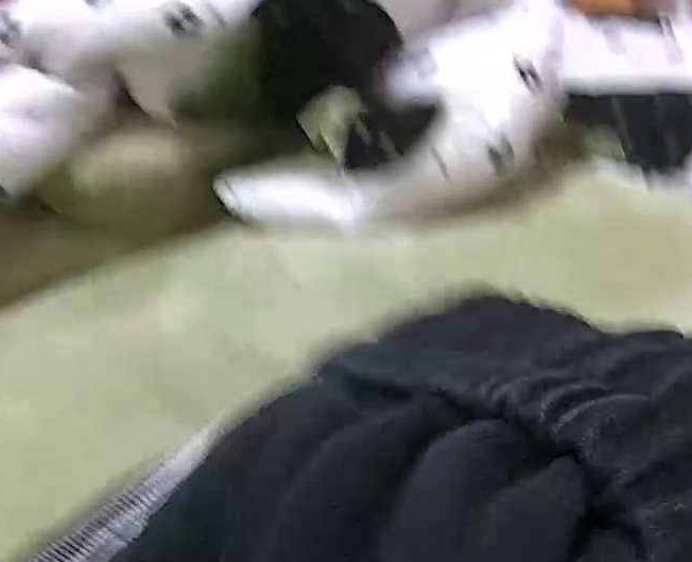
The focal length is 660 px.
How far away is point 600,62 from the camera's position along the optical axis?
0.727m

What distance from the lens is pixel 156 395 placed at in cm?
36.4

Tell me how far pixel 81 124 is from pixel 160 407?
0.327 meters

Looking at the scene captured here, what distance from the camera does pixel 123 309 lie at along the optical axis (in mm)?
488

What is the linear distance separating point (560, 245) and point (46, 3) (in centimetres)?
46.8

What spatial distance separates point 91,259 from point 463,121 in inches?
14.27

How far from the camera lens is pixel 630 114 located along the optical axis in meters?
0.605

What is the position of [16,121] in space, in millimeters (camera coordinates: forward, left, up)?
(517, 278, 156)

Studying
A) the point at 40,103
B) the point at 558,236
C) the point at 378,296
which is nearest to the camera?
the point at 378,296

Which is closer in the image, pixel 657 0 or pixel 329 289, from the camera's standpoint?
pixel 329 289

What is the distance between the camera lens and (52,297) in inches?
21.81

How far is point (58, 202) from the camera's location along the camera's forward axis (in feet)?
1.898

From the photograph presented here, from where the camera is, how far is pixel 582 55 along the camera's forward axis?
0.736 meters

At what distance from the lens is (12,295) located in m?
0.583

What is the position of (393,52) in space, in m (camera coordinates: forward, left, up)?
(0.572, -0.048, 0.210)

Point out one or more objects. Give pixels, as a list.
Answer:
- elastic waistband [574, 416]

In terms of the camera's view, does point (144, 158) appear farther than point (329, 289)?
Yes

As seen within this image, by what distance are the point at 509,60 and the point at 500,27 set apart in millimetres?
48
